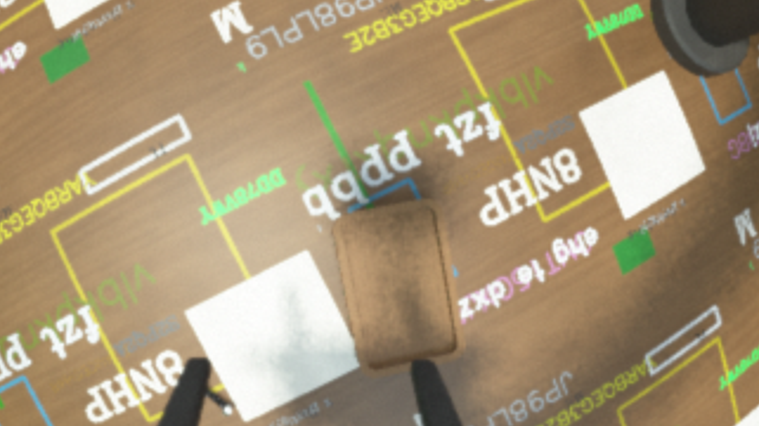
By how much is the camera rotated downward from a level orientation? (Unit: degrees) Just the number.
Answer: 82
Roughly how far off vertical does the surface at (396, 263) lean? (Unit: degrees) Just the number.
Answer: 90
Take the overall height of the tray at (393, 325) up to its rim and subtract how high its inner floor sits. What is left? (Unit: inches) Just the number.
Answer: 0.3
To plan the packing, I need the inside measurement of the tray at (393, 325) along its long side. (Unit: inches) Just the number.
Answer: 3.5
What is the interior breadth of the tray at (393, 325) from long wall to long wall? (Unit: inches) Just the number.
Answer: 2.2
